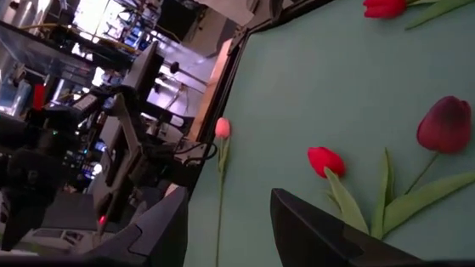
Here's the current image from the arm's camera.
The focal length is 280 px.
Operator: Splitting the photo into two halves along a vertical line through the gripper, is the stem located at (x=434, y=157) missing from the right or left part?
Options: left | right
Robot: left
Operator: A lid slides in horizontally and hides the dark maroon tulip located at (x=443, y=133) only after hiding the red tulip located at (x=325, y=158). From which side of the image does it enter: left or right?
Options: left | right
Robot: left
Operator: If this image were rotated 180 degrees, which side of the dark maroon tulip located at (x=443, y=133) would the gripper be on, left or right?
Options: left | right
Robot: right
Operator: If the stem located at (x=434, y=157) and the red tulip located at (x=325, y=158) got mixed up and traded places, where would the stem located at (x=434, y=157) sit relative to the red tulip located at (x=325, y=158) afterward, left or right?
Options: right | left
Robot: left
